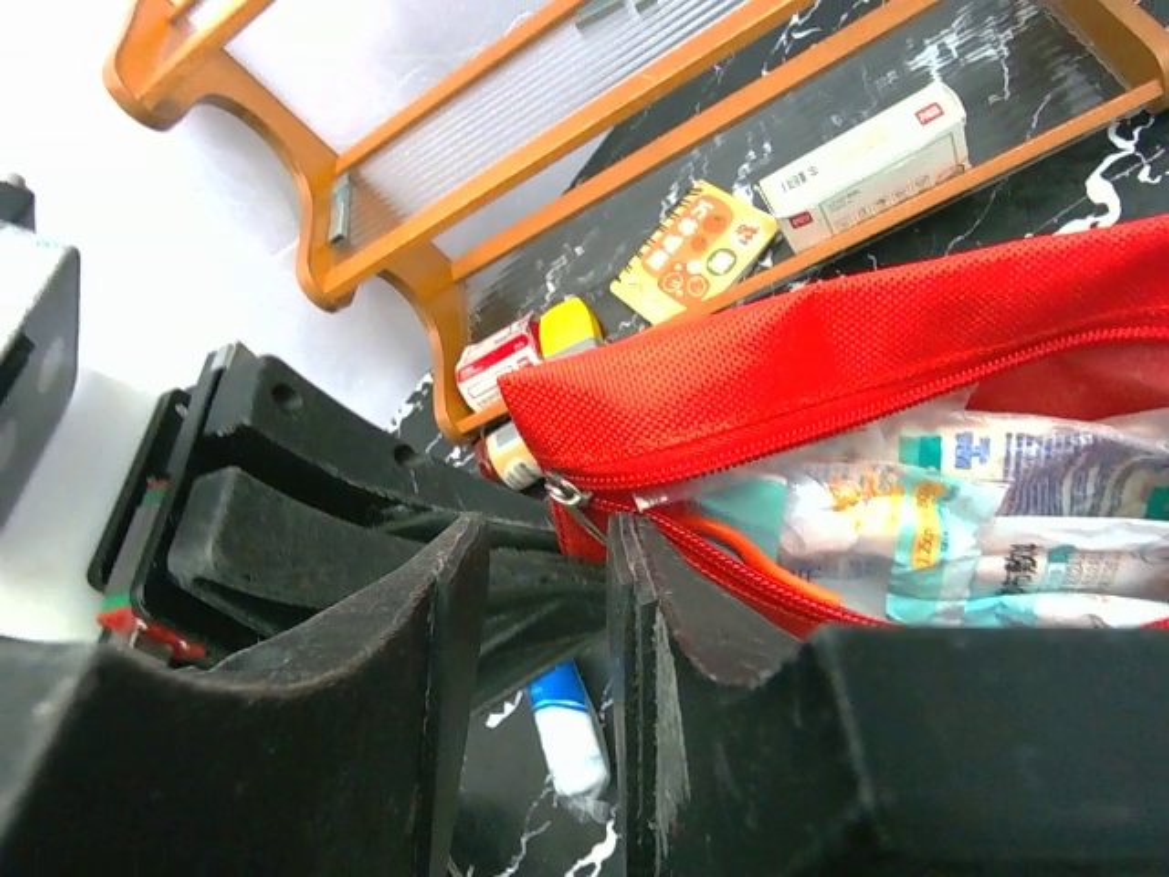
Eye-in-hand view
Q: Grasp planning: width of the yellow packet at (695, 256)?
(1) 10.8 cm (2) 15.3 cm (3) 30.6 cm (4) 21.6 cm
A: 1
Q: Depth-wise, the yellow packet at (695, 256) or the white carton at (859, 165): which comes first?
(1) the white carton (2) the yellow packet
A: 1
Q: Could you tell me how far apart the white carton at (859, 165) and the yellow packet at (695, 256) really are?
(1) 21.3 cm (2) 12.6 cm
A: 2
